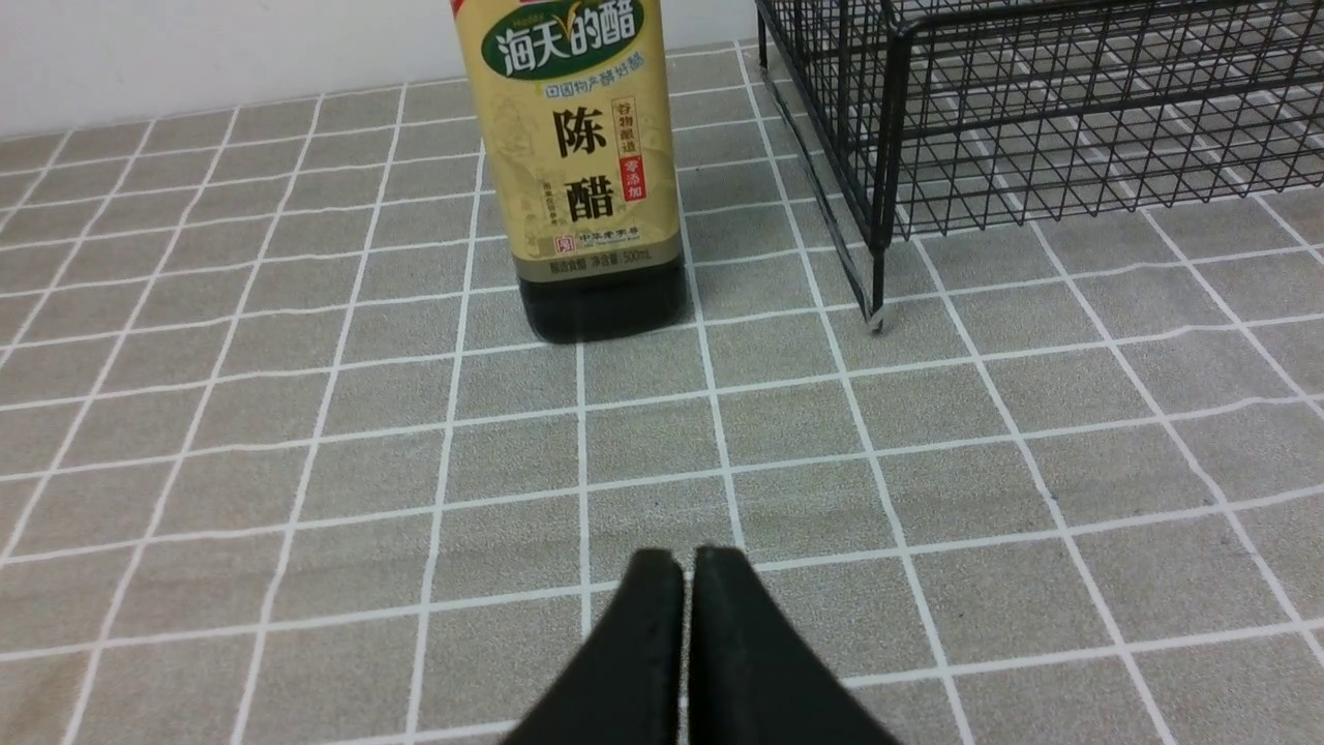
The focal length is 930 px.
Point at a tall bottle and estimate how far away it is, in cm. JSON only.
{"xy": [563, 55], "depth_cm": 29.2}
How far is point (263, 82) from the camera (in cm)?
54.1
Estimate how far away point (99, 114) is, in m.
0.542
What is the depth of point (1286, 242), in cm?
37.8
